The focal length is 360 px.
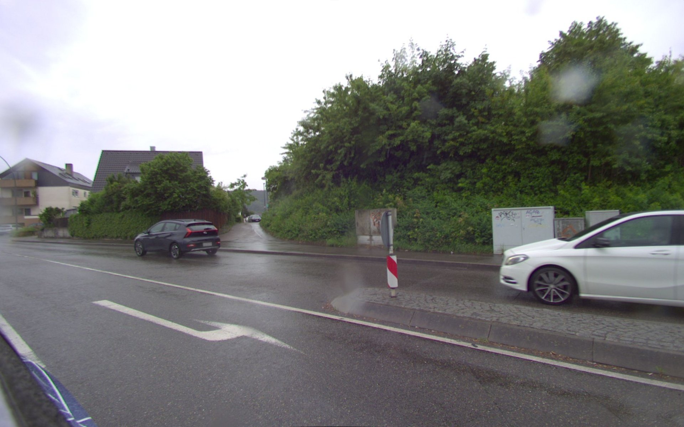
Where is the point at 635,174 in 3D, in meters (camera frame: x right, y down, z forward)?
(11.94, -1.49, 14.20)

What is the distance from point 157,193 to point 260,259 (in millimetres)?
12345

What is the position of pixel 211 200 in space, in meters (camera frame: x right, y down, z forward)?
(-8.35, -0.74, 23.63)

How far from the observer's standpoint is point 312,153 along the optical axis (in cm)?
2104

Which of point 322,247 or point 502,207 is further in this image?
point 322,247

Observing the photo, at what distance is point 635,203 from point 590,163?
2517mm

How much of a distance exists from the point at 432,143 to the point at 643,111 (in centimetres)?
751

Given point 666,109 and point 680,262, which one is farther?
point 666,109

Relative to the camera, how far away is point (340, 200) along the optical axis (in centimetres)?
1787

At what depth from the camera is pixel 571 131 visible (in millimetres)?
12923

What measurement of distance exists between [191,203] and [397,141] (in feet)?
45.5

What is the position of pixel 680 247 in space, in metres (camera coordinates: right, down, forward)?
(4.82, 0.48, 4.99)

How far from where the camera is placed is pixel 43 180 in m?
55.4

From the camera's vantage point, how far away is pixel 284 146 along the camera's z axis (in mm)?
25994

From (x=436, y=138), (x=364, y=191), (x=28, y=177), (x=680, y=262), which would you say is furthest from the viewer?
(x=28, y=177)

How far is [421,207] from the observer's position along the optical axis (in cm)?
1441

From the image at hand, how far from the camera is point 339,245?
52.1 feet

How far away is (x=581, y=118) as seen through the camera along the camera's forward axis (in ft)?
41.7

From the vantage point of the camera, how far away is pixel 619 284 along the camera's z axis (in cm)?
537

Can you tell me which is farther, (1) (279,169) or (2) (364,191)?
(1) (279,169)

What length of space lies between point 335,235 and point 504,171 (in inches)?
306

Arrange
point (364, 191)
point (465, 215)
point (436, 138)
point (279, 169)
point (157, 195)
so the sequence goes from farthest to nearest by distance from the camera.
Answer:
point (279, 169) → point (157, 195) → point (364, 191) → point (436, 138) → point (465, 215)

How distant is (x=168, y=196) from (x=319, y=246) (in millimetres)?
11459
